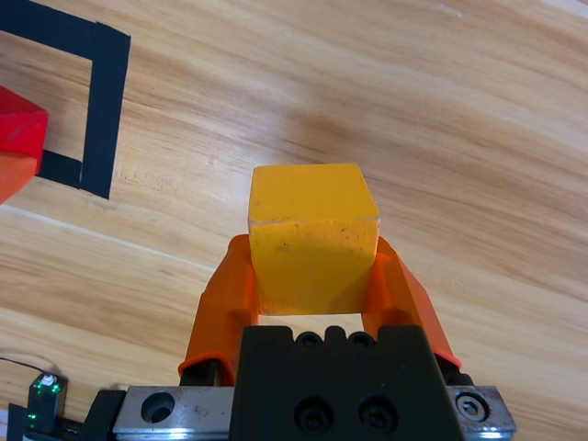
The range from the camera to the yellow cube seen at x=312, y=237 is 11.0 centimetres.
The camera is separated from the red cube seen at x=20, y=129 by 18.3 centimetres.
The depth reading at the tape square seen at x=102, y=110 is 21.6 centimetres.
